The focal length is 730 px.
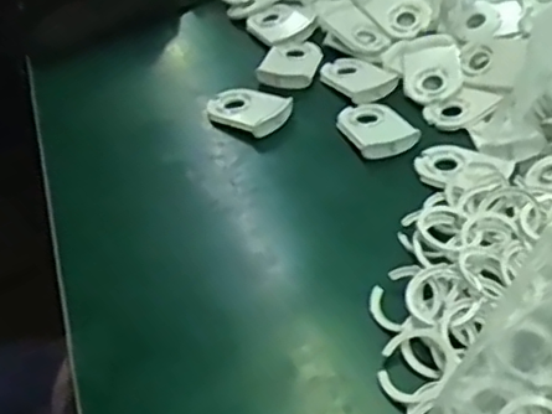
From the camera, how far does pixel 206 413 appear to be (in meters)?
0.49

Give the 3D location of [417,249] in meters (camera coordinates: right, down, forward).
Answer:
(0.109, 0.033, 0.563)

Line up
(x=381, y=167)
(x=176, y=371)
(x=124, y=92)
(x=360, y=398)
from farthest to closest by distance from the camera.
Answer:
(x=124, y=92), (x=381, y=167), (x=176, y=371), (x=360, y=398)

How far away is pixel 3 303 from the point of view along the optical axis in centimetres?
161.9

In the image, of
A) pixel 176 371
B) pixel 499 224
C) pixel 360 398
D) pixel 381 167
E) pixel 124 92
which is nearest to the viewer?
pixel 360 398

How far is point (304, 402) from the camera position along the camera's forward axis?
0.48 metres

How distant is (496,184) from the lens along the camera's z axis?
0.60 m

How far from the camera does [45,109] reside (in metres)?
0.88

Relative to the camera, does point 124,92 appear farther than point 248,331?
Yes

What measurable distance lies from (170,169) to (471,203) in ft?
0.86

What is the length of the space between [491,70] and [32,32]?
574 millimetres

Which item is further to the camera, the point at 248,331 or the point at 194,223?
the point at 194,223

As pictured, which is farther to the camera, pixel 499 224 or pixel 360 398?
pixel 499 224

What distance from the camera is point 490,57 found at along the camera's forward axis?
2.384 ft

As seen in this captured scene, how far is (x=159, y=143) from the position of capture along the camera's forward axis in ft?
2.22

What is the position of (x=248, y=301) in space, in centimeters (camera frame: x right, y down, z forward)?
(-2.0, 6.9, 54.3)

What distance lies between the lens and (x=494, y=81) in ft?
2.39

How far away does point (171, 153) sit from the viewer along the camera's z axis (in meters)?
0.67

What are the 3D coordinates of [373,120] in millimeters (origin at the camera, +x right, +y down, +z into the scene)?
(96, -84, 707)

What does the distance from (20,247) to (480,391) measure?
4.287 ft

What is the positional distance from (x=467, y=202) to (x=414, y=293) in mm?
113

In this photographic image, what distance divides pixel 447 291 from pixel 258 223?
0.17m

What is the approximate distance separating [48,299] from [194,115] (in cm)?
104.4
